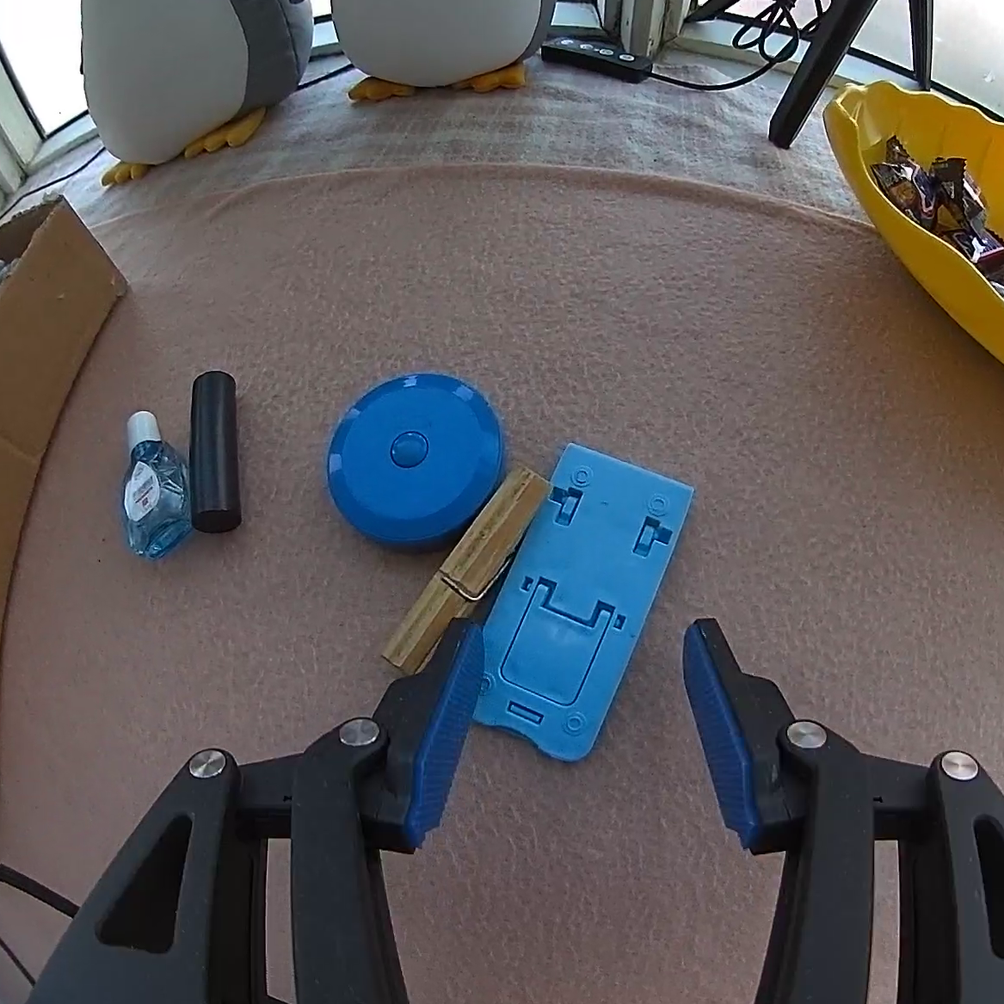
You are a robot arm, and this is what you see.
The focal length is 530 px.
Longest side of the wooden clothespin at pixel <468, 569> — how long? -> ~2.4 in
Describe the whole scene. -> A gripper with two black and blue fingers reaches over a surface covered with a pinkish-brown cloth. On the cloth are a round blue object, a wooden clothespin, a flat blue plastic piece, a black cylinder and a small clear blue bottle. Around the edges are a cardboard box, a yellow bowl of wrapped items and plush toys near the windows.
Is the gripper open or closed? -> The gripper is open, with a gap between its two fingers.
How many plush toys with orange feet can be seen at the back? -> There are two plush toys with orange feet.
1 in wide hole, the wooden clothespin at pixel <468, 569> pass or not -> Yes
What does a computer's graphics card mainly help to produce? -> Images on the screen
